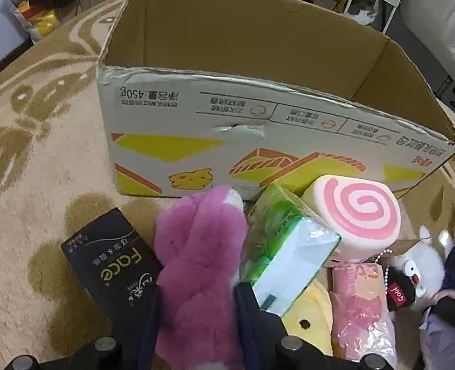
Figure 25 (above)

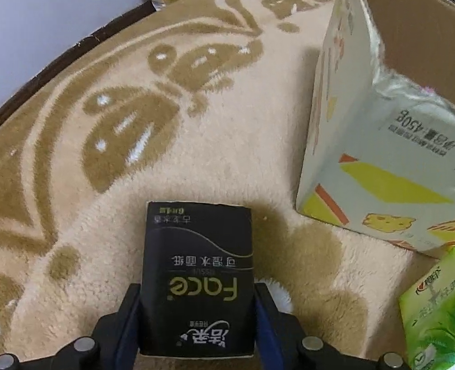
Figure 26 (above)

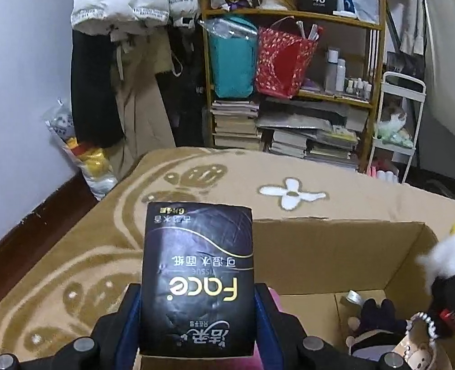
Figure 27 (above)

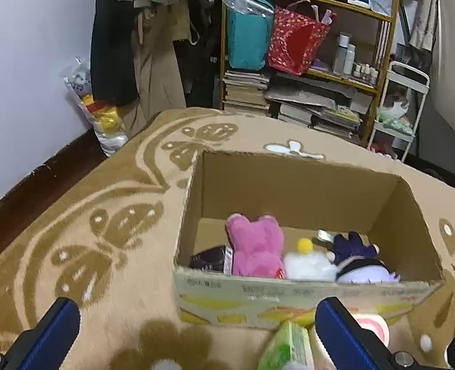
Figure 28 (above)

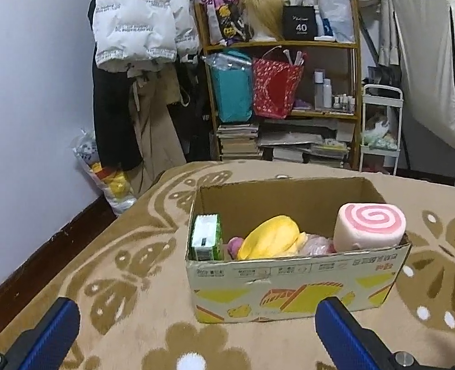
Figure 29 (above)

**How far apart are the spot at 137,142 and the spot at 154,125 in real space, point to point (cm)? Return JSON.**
{"estimate_cm": 11.1}

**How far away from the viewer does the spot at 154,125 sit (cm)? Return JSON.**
{"estimate_cm": 124.7}

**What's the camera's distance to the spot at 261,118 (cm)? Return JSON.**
{"estimate_cm": 131.3}

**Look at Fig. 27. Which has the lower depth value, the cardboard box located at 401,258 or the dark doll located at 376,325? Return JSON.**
{"estimate": "dark doll"}

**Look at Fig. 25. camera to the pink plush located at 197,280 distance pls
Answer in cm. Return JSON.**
{"estimate_cm": 11.1}

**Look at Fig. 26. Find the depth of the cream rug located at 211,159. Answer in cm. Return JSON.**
{"estimate_cm": 18.0}

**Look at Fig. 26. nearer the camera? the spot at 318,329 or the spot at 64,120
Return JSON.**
{"estimate": "spot at 318,329"}

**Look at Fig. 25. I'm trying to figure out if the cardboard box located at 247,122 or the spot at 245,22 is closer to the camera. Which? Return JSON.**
{"estimate": "cardboard box located at 247,122"}

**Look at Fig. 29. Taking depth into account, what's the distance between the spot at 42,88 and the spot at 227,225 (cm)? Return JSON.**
{"estimate_cm": 111.6}

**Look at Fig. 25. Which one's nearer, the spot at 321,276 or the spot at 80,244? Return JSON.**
{"estimate": "spot at 80,244"}

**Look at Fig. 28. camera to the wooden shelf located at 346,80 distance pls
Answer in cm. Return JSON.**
{"estimate_cm": 104.6}

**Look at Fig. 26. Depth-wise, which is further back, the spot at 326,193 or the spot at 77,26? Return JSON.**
{"estimate": "spot at 77,26"}

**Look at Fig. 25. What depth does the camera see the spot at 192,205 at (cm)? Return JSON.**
{"estimate_cm": 13.7}

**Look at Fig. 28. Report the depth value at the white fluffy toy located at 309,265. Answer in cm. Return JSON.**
{"estimate_cm": 26.2}

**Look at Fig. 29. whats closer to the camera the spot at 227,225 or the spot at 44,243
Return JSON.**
{"estimate": "spot at 227,225"}

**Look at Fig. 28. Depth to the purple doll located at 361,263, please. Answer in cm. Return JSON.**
{"estimate_cm": 26.7}

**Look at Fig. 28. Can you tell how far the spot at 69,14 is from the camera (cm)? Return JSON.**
{"estimate_cm": 89.7}

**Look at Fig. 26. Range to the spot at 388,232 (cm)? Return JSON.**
{"estimate_cm": 14.4}

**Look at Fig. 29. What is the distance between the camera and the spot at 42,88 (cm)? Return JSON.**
{"estimate_cm": 98.9}

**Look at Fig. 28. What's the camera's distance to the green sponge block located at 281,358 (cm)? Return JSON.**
{"estimate_cm": 17.2}

